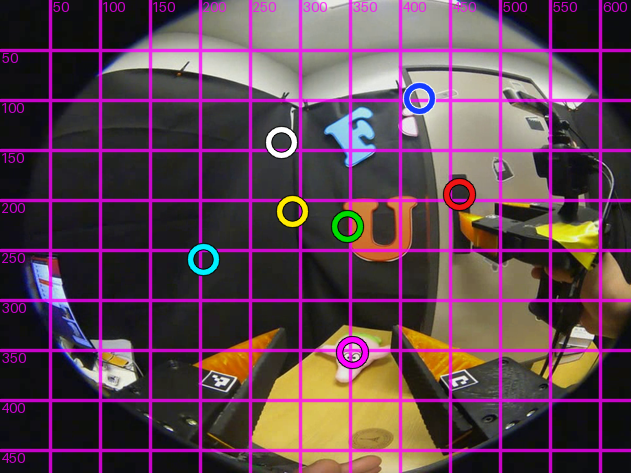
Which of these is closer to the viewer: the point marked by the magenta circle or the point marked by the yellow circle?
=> the point marked by the magenta circle
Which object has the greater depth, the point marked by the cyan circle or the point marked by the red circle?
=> the point marked by the cyan circle
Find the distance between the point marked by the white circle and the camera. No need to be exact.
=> approximately 969mm
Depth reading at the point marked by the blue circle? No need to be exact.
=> approximately 325mm
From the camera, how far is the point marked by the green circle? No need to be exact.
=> approximately 945mm
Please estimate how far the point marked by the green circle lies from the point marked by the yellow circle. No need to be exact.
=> approximately 278mm
